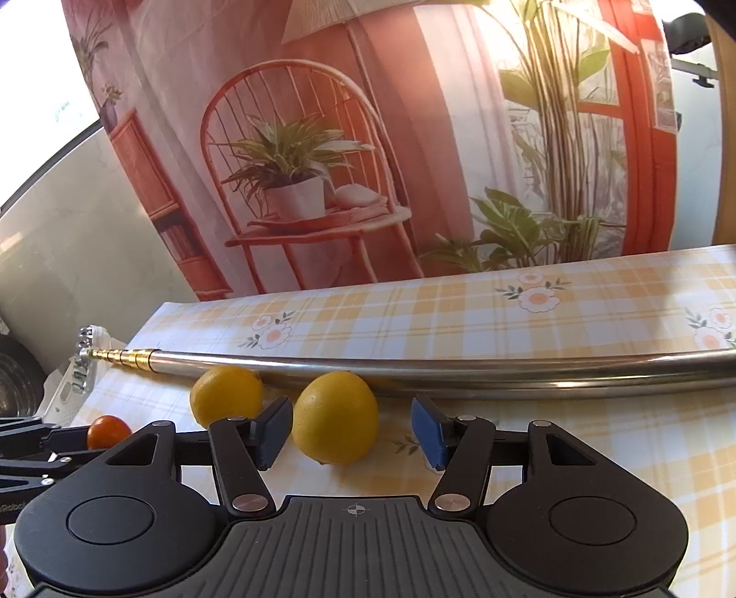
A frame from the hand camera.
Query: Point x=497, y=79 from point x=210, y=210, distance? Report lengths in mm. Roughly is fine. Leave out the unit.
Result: 672
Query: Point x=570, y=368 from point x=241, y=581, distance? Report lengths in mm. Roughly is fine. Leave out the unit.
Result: 208
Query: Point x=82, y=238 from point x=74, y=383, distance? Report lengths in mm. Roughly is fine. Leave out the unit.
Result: 731
